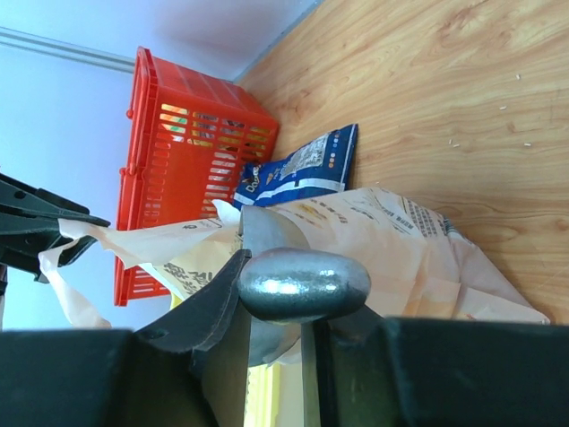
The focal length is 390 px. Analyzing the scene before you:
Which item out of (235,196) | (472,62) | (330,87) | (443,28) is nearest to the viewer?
(472,62)

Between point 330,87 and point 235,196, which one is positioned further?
point 235,196

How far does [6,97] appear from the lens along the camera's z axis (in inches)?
33.87

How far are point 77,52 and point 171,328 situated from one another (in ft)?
3.427

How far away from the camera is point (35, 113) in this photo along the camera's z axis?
0.885 m

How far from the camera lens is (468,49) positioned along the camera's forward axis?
0.340 metres

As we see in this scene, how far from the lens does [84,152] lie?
3.052 ft

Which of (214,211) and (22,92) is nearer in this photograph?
(214,211)

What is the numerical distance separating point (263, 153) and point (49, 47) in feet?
2.016

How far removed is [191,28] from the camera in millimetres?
773

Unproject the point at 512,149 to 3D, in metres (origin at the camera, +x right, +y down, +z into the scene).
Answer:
(0.174, -0.049, 0.296)

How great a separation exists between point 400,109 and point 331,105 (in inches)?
5.83

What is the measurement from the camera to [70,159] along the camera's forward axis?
917 mm

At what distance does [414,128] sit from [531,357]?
15.31 inches

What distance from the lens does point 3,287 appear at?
0.437 metres

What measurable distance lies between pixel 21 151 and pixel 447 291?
3.176ft

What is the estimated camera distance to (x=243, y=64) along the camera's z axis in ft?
3.033

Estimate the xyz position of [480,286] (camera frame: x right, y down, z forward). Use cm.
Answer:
(13.7, 5.1, 27.1)

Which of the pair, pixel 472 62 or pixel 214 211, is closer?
pixel 472 62

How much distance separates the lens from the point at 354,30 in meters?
0.508

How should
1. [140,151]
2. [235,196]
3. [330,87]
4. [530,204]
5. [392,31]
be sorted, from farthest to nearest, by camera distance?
1. [235,196]
2. [140,151]
3. [330,87]
4. [392,31]
5. [530,204]

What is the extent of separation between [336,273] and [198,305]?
34mm

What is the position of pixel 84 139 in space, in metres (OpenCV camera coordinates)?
(-0.493, -0.182, 0.930)
